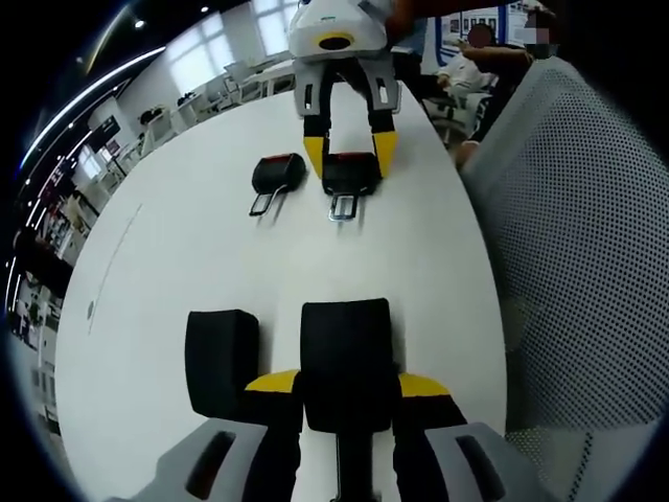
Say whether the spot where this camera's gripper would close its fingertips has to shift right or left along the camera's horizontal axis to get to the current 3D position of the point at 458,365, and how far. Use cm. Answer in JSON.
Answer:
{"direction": "right", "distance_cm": 7.3}

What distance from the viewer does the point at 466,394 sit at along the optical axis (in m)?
0.113

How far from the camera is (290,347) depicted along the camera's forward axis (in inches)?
5.69

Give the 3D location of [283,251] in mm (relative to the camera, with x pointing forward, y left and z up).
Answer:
(184, 52, 13)

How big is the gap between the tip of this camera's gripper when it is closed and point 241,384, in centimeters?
7.2

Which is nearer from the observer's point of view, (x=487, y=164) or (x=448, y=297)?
(x=448, y=297)

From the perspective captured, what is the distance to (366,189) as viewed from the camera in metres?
0.204

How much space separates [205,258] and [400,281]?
0.187 meters

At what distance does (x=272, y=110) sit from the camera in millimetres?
383

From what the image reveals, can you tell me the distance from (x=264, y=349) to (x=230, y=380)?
37 millimetres

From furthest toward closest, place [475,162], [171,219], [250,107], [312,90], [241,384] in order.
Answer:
[250,107] → [171,219] → [475,162] → [312,90] → [241,384]

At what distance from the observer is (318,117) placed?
0.186 metres

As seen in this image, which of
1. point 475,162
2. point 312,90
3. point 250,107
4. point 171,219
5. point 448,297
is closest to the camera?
point 448,297

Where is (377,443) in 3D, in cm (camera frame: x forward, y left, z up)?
(10.6, -2.1, -11.3)

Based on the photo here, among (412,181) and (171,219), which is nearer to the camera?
(412,181)

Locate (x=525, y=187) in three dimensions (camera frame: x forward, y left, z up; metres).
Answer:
(0.140, -0.163, 0.071)

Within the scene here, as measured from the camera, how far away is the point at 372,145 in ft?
0.810

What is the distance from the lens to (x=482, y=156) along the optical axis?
0.610ft

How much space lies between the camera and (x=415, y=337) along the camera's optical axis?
13.8 cm

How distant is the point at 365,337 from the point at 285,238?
11.9 cm

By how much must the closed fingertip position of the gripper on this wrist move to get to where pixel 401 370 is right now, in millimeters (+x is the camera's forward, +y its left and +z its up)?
(13, -34, -9)

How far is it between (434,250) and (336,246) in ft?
0.262

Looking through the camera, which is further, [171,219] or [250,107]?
[250,107]

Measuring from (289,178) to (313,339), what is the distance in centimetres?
17.1

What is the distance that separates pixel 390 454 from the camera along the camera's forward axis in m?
0.101

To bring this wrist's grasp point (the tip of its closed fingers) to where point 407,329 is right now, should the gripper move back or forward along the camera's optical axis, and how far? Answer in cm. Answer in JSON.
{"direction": "forward", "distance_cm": 2.5}
